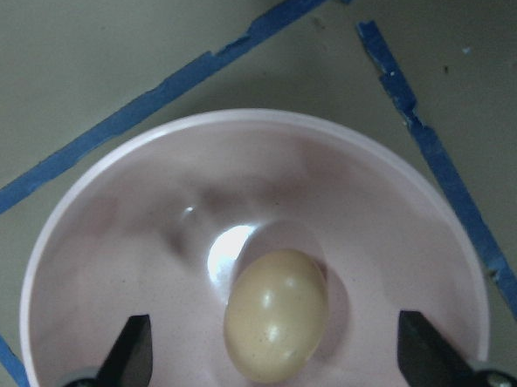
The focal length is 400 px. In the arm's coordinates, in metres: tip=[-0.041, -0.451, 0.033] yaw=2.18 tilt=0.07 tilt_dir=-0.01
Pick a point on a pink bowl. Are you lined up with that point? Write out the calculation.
Pink bowl: pixel (133, 229)
Going straight down, the gripper lands at: (271, 323)
Error right in the image ≈ -0.058 m
Error up in the image ≈ 0.034 m
Image right, in the arm's axes = (cos(yaw), sin(yaw)) = (cos(2.18), sin(2.18)) = (-0.572, 0.820)
Image up, in the arm's axes = (-sin(yaw), cos(yaw)) = (-0.820, -0.572)
Move = error right × image right + error up × image up = -0.058 × (-0.572, 0.820) + 0.034 × (-0.820, -0.572) = (0.005, -0.067) m
New position = tip + move = (-0.041, -0.451) + (0.005, -0.067) = (-0.036, -0.518) m
Length of the move = √(0.005² + (-0.067)²) = 0.067 m
Lined up (within 0.02 m)? 0.067 ≥ 0.02, so no
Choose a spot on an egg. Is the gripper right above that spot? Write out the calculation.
Egg: pixel (275, 312)
Going straight down, the gripper lands at: (271, 323)
Error right in the image ≈ 0.002 m
Error up in the image ≈ 0.006 m
Image right, in the arm's axes = (cos(yaw), sin(yaw)) = (cos(2.18), sin(2.18)) = (-0.572, 0.820)
Image up, in the arm's axes = (-sin(yaw), cos(yaw)) = (-0.820, -0.572)
Move = error right × image right + error up × image up = 0.002 × (-0.572, 0.820) + 0.006 × (-0.820, -0.572) = (-0.006, -0.002) m
New position = tip + move = (-0.041, -0.451) + (-0.006, -0.002) = (-0.047, -0.453) m
Length of the move = √((-0.006)² + (-0.002)²) = 0.006 m
Lined up (within 0.02 m)? 0.006 < 0.02, so yes
